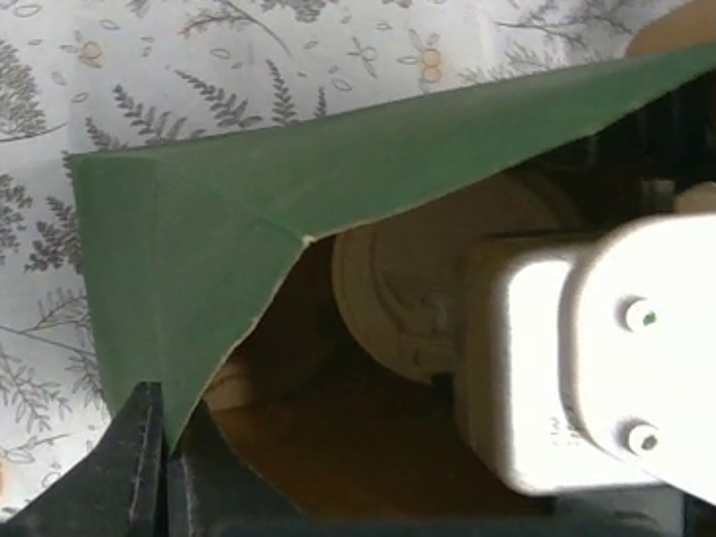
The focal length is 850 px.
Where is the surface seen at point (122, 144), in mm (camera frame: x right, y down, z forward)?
(-104, -55, 363)

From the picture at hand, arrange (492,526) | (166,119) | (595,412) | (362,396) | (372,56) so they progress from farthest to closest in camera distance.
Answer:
(372,56) > (166,119) > (362,396) > (595,412) > (492,526)

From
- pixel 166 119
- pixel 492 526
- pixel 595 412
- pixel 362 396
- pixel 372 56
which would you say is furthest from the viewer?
pixel 372 56

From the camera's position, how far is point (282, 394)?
35.4 cm

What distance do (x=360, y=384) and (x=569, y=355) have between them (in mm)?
217

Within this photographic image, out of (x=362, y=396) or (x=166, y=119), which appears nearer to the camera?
(x=362, y=396)

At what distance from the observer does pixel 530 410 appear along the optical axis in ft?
0.487

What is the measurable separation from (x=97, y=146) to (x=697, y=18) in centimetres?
26.5

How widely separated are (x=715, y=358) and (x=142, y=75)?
28.4cm

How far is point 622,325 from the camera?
5.73 inches

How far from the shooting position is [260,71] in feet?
1.280

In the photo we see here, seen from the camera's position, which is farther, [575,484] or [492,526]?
[575,484]

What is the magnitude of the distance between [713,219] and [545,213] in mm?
145

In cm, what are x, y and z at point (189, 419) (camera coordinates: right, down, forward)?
(-2.4, 2.2, 11.9)

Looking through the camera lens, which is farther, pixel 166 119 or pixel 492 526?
pixel 166 119

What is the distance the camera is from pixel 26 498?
0.346 metres

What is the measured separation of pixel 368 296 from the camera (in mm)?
323

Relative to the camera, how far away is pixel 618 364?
0.480 ft

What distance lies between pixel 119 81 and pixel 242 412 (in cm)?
15.4

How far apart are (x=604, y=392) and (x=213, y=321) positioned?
0.219 feet

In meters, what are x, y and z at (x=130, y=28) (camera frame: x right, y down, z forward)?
(-0.101, -0.107, 0.365)

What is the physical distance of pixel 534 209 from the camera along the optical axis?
0.960 feet

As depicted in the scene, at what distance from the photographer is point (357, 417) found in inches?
12.94
